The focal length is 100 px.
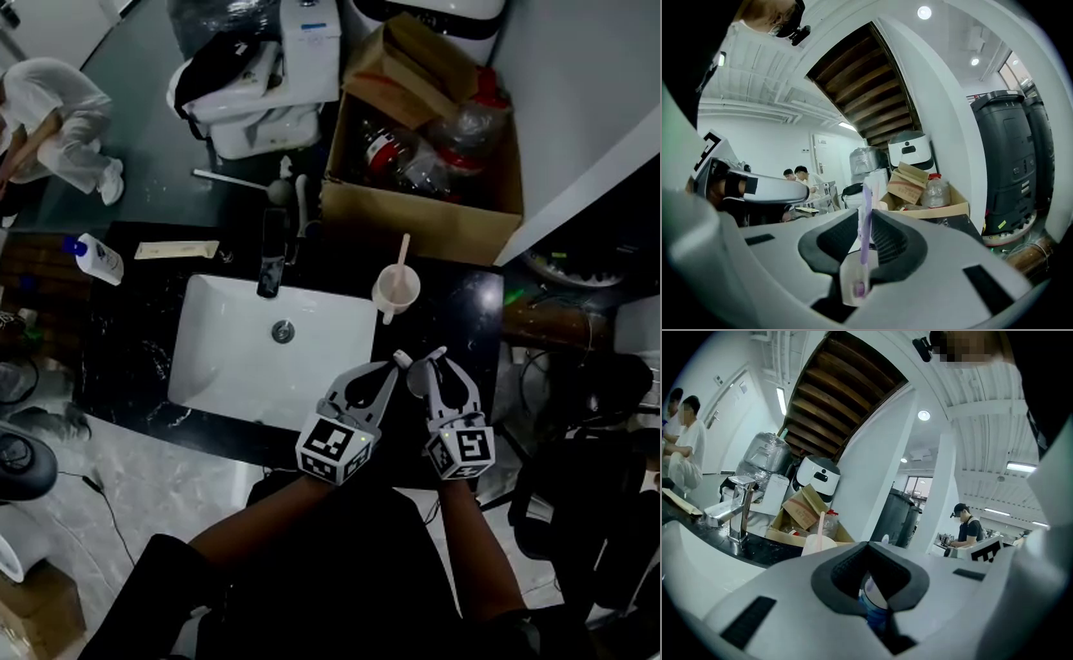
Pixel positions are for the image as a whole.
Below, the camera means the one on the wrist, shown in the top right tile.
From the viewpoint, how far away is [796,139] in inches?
86.88

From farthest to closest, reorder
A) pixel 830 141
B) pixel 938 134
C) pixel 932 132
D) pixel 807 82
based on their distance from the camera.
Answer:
pixel 830 141
pixel 807 82
pixel 932 132
pixel 938 134

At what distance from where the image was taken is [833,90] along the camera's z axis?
59.77 inches

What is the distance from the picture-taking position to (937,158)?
3.630 ft

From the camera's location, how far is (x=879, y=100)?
167.6 centimetres

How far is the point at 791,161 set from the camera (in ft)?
6.582

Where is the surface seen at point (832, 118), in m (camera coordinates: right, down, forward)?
(-0.964, -1.261, 2.647)

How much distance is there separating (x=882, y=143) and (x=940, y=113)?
1.984 m

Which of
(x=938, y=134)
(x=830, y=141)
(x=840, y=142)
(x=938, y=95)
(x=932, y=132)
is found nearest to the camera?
(x=938, y=95)

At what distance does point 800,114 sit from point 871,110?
5.423ft

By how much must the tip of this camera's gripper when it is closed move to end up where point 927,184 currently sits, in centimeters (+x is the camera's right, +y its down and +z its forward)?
(53.2, 13.9, 61.9)

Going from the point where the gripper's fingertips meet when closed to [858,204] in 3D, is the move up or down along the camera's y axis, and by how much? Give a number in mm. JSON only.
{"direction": "down", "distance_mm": 438}

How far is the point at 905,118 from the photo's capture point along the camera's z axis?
1.914 metres

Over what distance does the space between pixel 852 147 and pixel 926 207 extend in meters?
3.836

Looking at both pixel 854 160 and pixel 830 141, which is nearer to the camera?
pixel 854 160

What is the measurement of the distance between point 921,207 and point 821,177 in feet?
8.475

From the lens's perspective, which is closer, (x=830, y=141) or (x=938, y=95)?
(x=938, y=95)

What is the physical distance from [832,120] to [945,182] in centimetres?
304.2

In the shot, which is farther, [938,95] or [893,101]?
[893,101]

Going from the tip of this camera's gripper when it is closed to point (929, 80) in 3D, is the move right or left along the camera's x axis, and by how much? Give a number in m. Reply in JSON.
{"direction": "right", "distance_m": 0.458}

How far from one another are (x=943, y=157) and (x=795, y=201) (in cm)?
110.2

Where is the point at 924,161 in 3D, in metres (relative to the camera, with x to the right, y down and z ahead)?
(0.682, -0.012, 1.019)

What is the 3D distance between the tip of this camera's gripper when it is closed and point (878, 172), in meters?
0.917

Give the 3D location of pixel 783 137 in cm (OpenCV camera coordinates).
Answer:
(-198.1, -60.2, 191.2)

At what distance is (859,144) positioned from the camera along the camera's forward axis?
4.697 m

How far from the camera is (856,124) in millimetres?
2191

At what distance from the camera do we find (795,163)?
2.081 m
